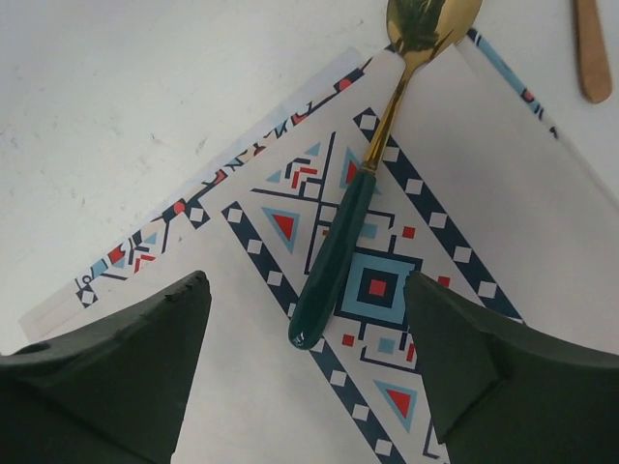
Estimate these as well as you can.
- Euclidean distance the surface at (118, 174) to the surface at (279, 310): 11.4 centimetres.
- measured depth of the surface at (238, 85): 19.0 centimetres.
- the surface at (118, 174) depth (from camera): 20.2 centimetres.
- the surface at (49, 212) distance from viewpoint: 20.9 centimetres.
- depth to the surface at (104, 251): 20.2 centimetres.
- the surface at (170, 138) distance from lens: 19.6 centimetres.
- lens-to-surface at (177, 151) distance: 19.5 centimetres.
